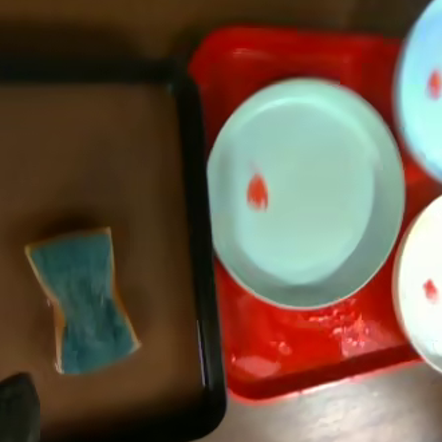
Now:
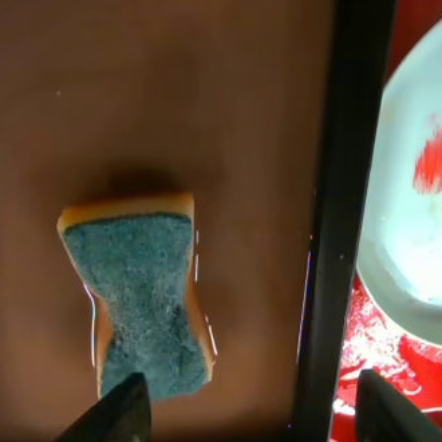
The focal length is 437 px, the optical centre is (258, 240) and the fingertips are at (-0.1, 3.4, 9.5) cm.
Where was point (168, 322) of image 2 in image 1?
[102, 307]
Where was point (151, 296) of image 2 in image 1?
[90, 290]
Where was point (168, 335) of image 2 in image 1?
[104, 316]
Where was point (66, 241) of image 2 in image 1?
[31, 259]
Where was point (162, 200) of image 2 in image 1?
[91, 231]
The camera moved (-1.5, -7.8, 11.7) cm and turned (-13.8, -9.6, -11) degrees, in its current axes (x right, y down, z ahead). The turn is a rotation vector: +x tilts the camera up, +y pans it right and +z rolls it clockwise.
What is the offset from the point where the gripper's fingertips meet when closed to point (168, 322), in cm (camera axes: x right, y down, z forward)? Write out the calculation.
Match in image 1: (102, 307)
Lens distortion: small
Without the rotation = (102, 307) rotated by (13.8, 9.6, 11) degrees = (181, 178)
Shift in y = 178 - 322 = -144 px
Pixels from centre = 178 - 240 = -62 px
Depth = (focal length * move down - pixels from centre * move ahead) / shift = (437 * (-7.8) - (-62) * 11.7) / (-144) = (-3408.6 - (-725.4)) / (-144) = -2683.2 / (-144) = 18.6 cm
Right of the camera = (x - centre x) * depth / focal length = (168 - 258) * 18.6 / 437 = -3.8 cm
Down from the camera = (y - centre y) * depth / focal length = (322 - 240) * 18.6 / 437 = 3.5 cm
Offset = (right, down, depth) - fingertips = (-3.8, 3.5, 18.6) - (-0.1, 3.4, 9.5) = (-3.7, 0.1, 9.1) cm
Is that point where the fingertips would close? no
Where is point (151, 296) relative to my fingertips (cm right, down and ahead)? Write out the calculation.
Match in image 1: (90, 290)
Lens distortion: small
Without the rotation = (90, 290) rotated by (13.8, 9.6, 11) degrees = (172, 160)
Shift in y = 160 - 296 = -136 px
Pixels from centre = 160 - 240 = -80 px
Depth = (focal length * move down - pixels from centre * move ahead) / shift = (437 * (-7.8) - (-80) * 11.7) / (-136) = (-3408.6 - (-936)) / (-136) = -2472.6 / (-136) = 18.2 cm
Right of the camera = (x - centre x) * depth / focal length = (151 - 258) * 18.2 / 437 = -4.5 cm
Down from the camera = (y - centre y) * depth / focal length = (296 - 240) * 18.2 / 437 = 2.3 cm
Offset = (right, down, depth) - fingertips = (-4.5, 2.3, 18.2) - (-0.1, 3.4, 9.5) = (-4.4, -1.1, 8.7) cm
Is that point where the fingertips would close? no
